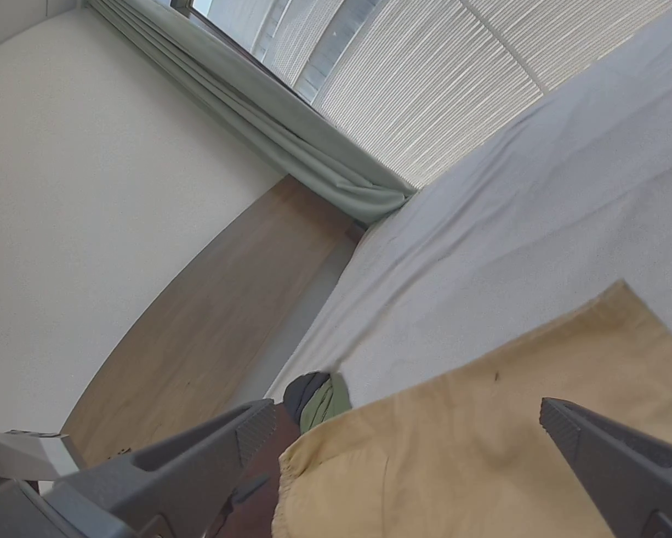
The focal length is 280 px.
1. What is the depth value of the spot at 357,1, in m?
0.833 meters
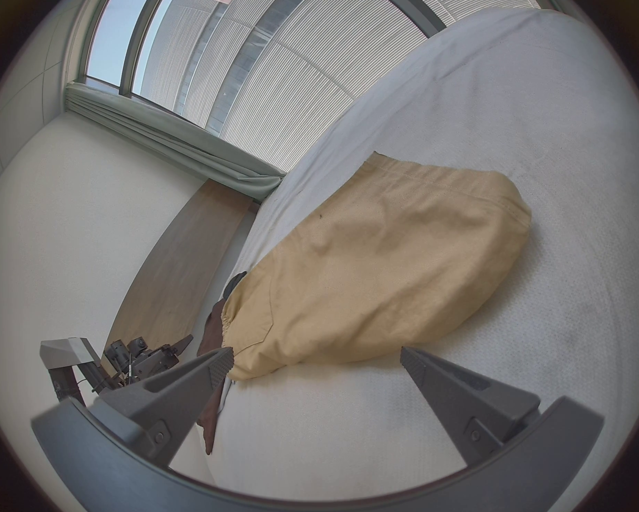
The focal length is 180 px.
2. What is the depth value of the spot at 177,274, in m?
0.798 meters
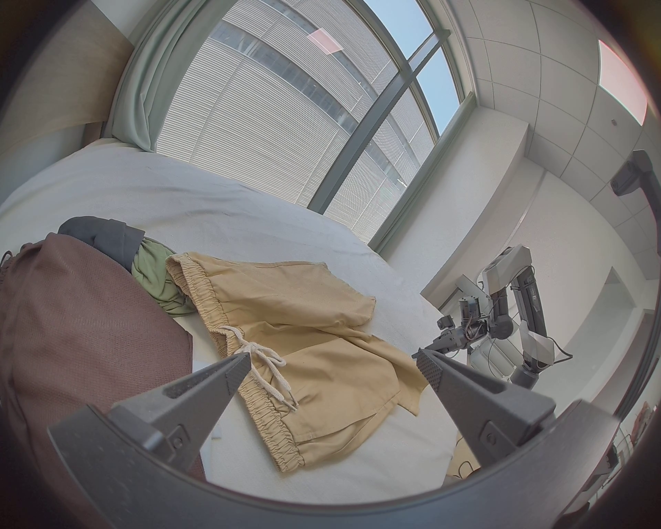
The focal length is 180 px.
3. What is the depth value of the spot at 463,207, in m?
1.652 meters
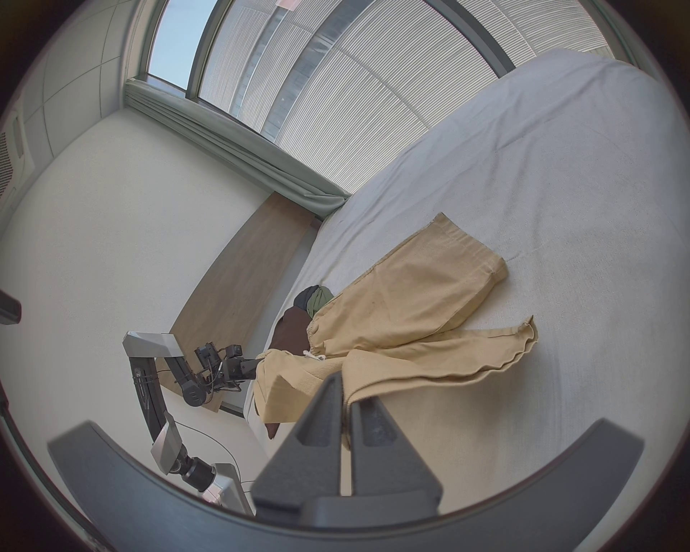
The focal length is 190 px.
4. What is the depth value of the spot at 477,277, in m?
0.213 meters
